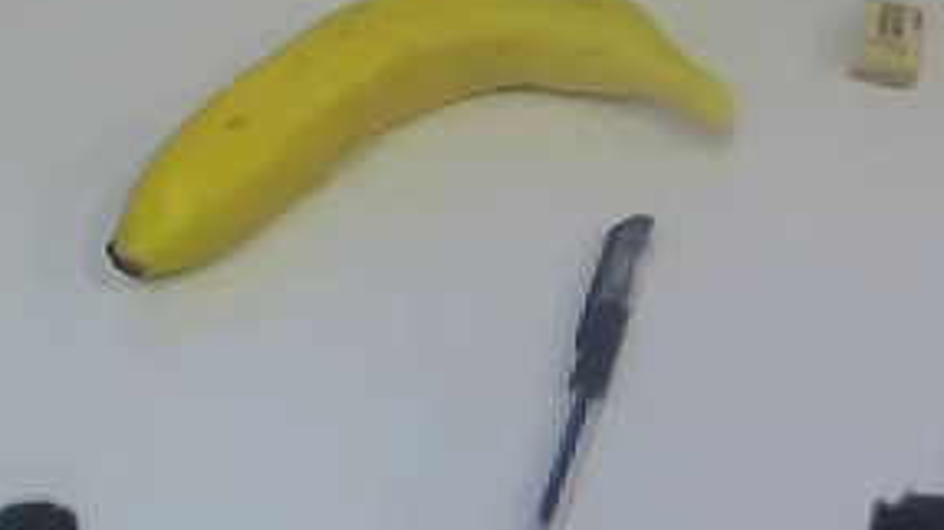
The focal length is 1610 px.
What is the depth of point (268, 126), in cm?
46.7
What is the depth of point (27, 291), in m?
0.464
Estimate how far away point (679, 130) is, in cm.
52.7
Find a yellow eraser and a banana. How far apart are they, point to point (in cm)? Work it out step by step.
Yellow eraser: at (893, 27), depth: about 55.3 cm
Banana: at (432, 41), depth: about 50.0 cm
Difference in the image plane: about 15.7 cm
Depth difference = 55.3 - 50.0 = 5.3 cm
Distance = sqrt(difference in the image plane^2 + depth difference^2) = sqrt(15.7^2 + 5.3^2) = 16.6 cm
